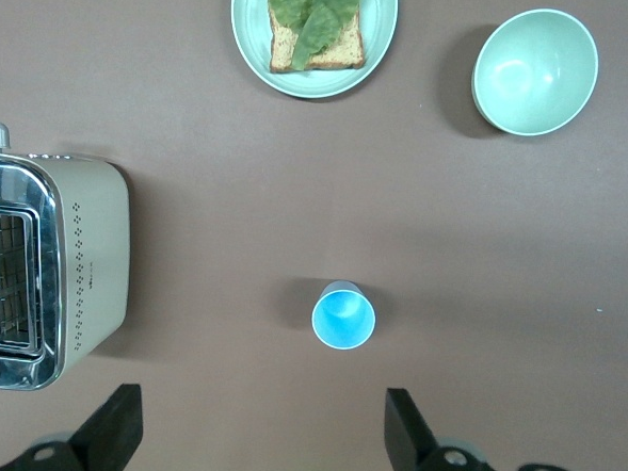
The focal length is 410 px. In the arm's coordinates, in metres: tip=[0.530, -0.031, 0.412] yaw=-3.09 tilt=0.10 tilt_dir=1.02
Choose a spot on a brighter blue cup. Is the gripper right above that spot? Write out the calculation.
Brighter blue cup: pixel (342, 317)
Going straight down, the gripper lands at: (299, 248)
Gap right in the picture ≈ 0.059 m
Gap up in the picture ≈ -0.095 m
Picture right, in the arm's axes = (cos(yaw), sin(yaw)) = (cos(-3.09), sin(-3.09)) = (-0.999, -0.052)
Picture up, in the arm's axes = (-sin(yaw), cos(yaw)) = (0.052, -0.999)
Move = gap right × picture right + gap up × picture up = 0.059 × (-0.999, -0.052) + (-0.095) × (0.052, -0.999) = (-0.064, 0.092) m
Goal = tip + move = (0.530, -0.031) + (-0.064, 0.092) = (0.466, 0.061) m
Length of the move = √((-0.064)² + 0.092²) = 0.112 m
Lined up (within 0.02 m)? 0.112 ≥ 0.02, so no
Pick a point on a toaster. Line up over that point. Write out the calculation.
Toaster: pixel (91, 261)
Going straight down, the gripper lands at: (299, 248)
Gap right in the picture ≈ -0.231 m
Gap up in the picture ≈ 0.007 m (as if seen from straight overhead; perspective puts the point's pixel below the landing spot)
Picture right, in the arm's axes = (cos(yaw), sin(yaw)) = (cos(-3.09), sin(-3.09)) = (-0.999, -0.052)
Picture up, in the arm's axes = (-sin(yaw), cos(yaw)) = (0.052, -0.999)
Move = gap right × picture right + gap up × picture up = -0.231 × (-0.999, -0.052) + 0.007 × (0.052, -0.999) = (0.231, 0.005) m
Goal = tip + move = (0.530, -0.031) + (0.231, 0.005) = (0.761, -0.026) m
Length of the move = √(0.231² + 0.005²) = 0.231 m
Lined up before moving (within 0.02 m)? 0.231 ≥ 0.02, so no
